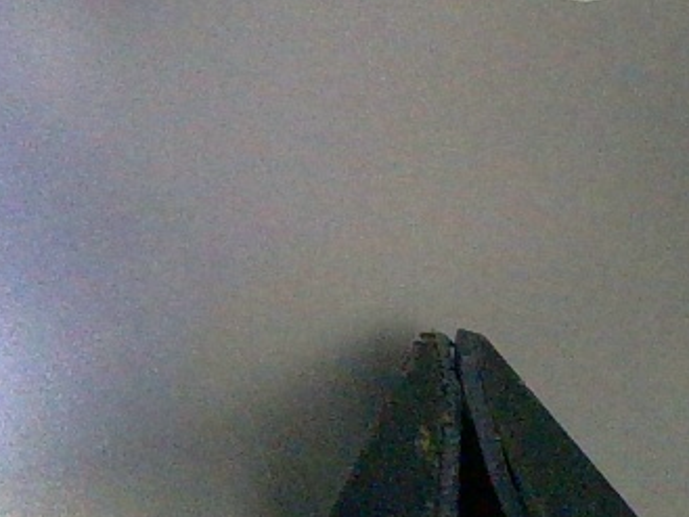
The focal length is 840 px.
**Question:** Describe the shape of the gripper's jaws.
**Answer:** The two jaws together form a wedge that narrows to a blunt tip.

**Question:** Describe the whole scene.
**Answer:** A dark gripper reaches up from the bottom of the view against a plain, greyish-beige surface. A soft shadow falls to the left of the jaws, and the left edge of the image has a bluish, brighter tint. The picture is grainy and no distinct objects stand out on the surface.

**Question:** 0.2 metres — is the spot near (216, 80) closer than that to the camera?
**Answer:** Yes

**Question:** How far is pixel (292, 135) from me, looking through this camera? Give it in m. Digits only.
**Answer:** 0.104

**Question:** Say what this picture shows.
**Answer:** This grainy picture shows the dark, tapered jaws of a gripper in front of a plain, greyish surface.

